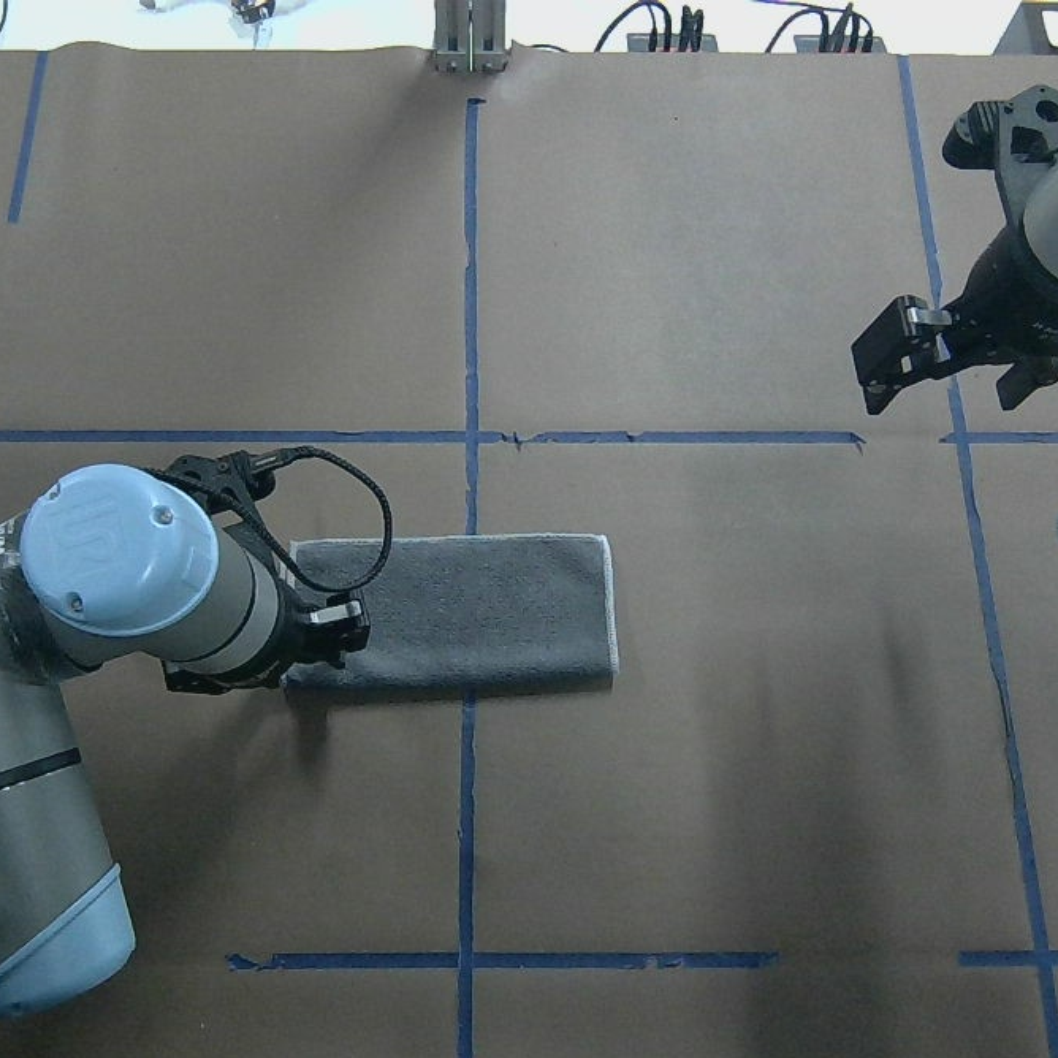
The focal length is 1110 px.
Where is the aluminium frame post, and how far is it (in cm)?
(469, 35), 99.1 cm
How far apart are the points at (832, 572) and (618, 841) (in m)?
0.268
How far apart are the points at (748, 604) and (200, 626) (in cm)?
45.5
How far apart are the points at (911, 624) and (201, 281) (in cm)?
64.4
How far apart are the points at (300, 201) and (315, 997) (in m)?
0.658
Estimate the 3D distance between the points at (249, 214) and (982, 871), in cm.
79.3
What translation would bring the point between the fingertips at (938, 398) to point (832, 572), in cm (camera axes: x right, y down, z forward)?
-2.9, 11.4, 13.5
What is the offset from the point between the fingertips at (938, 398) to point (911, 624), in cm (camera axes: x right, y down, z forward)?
2.8, 15.4, 12.3
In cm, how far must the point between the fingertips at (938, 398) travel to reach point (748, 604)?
21.0
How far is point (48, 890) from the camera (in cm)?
51.2
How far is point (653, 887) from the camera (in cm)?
77.3
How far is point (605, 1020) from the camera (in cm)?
74.3
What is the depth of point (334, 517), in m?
0.869
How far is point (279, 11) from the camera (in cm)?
119.4
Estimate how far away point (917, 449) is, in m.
0.894
